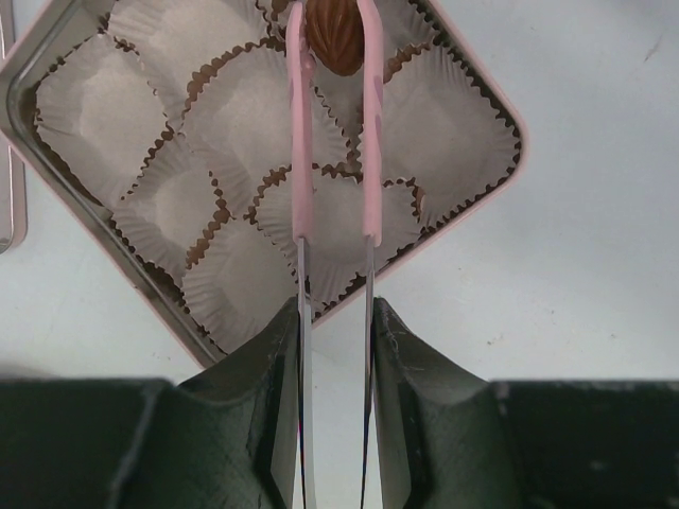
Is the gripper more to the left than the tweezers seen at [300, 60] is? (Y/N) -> N
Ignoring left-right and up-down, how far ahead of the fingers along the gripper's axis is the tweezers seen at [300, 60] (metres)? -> 0.068 metres
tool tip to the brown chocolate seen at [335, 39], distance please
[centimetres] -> 9.9 centimetres
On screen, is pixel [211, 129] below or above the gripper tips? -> above
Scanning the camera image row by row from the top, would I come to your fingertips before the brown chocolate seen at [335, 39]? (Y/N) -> N
